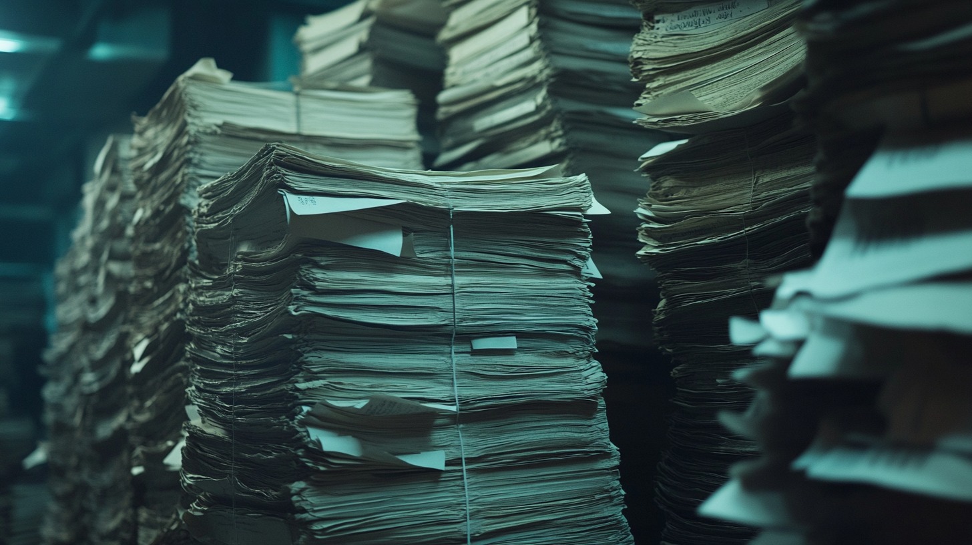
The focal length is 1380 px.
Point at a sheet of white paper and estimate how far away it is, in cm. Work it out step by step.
Pixel: (332, 204)
Opposite edges: (287, 204), (403, 202)
Size in the image = √((403 − 287)² + (204 − 202)²) = 116 px
Physical size ≈ 9.0 cm
Distance = focal length × physical size ÷ size in the image = 1380 × 9.0 ÷ 116 = 107.1 cm
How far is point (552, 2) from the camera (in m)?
1.42
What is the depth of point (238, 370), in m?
1.19
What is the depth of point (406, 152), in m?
1.51
